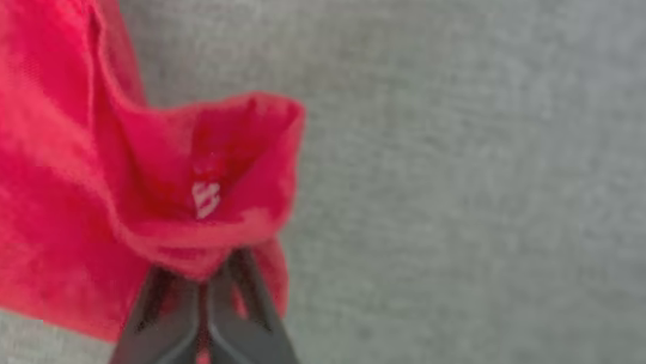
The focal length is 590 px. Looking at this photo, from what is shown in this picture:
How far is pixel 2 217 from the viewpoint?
0.416ft

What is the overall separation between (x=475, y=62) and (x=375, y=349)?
0.07 metres

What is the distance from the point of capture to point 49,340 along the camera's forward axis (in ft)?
0.44

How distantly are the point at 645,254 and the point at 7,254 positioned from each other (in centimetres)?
15.6

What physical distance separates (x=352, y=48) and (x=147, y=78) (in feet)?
0.16

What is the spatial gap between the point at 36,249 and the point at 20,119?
0.03m

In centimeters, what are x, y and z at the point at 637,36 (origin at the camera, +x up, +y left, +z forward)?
(3.4, -7.2, 15.5)

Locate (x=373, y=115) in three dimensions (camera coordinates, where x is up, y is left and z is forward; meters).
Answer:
(0.016, -0.011, 0.143)

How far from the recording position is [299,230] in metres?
0.14

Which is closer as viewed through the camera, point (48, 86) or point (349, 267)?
point (48, 86)

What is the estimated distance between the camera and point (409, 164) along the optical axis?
0.15 metres

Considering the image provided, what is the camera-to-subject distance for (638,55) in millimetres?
155

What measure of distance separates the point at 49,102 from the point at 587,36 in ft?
0.41

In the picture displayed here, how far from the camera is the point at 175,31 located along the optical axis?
13.2 centimetres

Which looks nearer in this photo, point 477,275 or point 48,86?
point 48,86

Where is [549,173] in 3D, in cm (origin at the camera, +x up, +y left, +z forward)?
(0.2, -5.3, 15.3)

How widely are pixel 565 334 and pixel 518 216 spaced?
0.03 m

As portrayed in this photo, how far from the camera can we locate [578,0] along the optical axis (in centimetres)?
15.1

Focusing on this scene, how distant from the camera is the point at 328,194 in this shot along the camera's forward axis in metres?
0.14

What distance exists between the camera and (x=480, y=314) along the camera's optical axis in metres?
0.15

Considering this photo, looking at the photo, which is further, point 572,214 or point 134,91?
point 572,214
